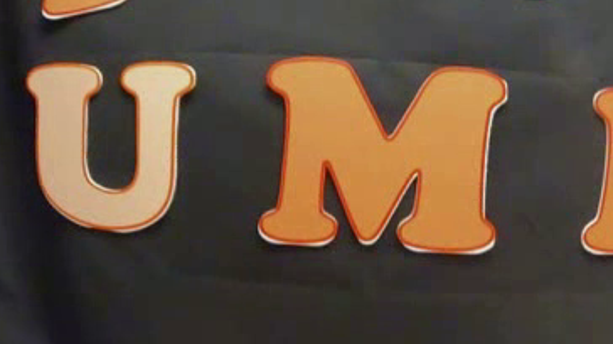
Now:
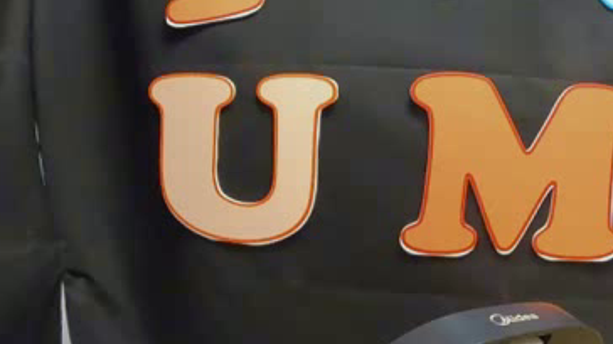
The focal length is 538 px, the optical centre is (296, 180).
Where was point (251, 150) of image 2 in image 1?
[117, 138]
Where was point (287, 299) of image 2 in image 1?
[155, 287]
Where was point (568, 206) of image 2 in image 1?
[435, 195]
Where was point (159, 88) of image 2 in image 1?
[34, 78]
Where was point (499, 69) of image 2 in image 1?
[362, 54]
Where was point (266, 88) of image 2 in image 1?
[130, 76]
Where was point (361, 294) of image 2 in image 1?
[225, 283]
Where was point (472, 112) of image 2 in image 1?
[330, 97]
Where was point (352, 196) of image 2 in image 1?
[214, 183]
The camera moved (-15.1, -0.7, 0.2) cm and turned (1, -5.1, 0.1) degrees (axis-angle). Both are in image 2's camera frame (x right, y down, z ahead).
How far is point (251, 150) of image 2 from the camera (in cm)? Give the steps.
Same point in image 1: (117, 138)
Lens distortion: too large to triangulate
Depth by eye ≈ 91.3 cm
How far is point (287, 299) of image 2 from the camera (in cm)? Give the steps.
Same point in image 1: (155, 287)
Lens distortion: too large to triangulate
Depth by eye ≈ 91.3 cm
